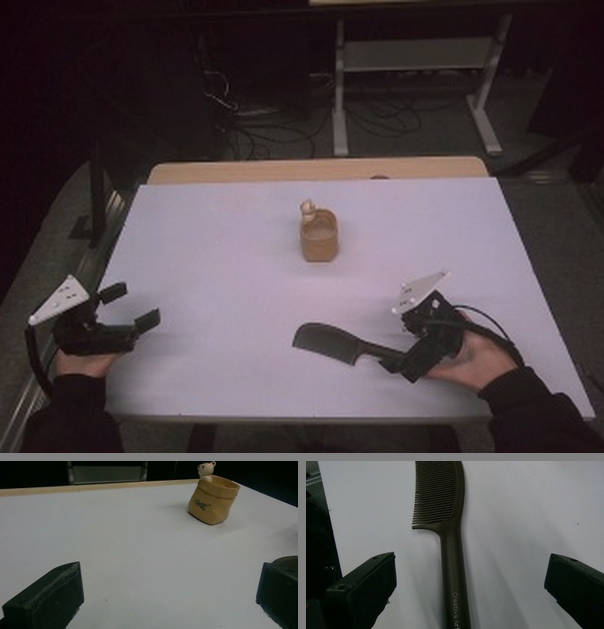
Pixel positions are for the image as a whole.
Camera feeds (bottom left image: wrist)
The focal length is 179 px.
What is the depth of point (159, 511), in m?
0.374
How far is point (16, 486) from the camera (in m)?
1.206
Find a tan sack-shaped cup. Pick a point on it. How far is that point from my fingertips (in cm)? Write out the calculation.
Where the fingertips would meet: at (170, 566), depth ≈ 11.2 cm
Tan sack-shaped cup: at (213, 501), depth ≈ 33.2 cm
Forward = object depth − fingertip depth = 33.2 − 11.2 = 22.0 cm
Right of the fingertips ≈ 10.2 cm
Down from the fingertips ≈ -10.8 cm
Distance = √(forward² + right² + down²) = √(22.0² + 10.2² + (-10.8)²) = 26.5 cm
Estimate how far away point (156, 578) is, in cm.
22.2
